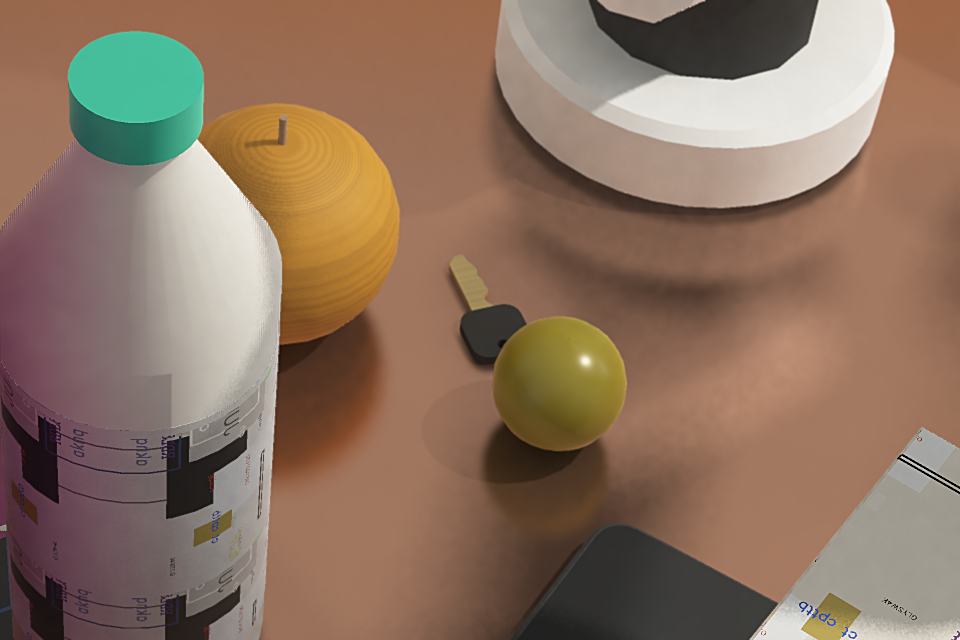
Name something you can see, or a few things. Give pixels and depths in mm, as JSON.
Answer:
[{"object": "bottle", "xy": [137, 368], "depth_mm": 607}]

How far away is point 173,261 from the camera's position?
601mm

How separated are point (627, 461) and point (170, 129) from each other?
0.820 ft

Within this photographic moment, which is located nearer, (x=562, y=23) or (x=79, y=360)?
(x=79, y=360)

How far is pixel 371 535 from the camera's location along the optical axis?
29.92 inches

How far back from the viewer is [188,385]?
0.615 m

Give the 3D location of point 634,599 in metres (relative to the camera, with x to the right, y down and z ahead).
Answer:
(0.044, 0.079, 0.743)

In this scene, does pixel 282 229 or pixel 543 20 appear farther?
pixel 543 20

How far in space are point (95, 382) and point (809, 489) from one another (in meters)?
0.260

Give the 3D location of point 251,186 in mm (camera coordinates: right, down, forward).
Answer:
(-66, -39, 760)

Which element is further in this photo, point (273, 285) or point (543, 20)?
point (543, 20)

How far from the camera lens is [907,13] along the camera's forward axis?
0.940 metres

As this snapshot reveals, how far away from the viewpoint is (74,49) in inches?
34.90

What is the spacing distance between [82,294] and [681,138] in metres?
0.287

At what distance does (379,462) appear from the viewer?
0.778m

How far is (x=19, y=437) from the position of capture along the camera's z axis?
0.643 m

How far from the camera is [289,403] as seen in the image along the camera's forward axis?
2.594 ft

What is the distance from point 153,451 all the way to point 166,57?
0.098m
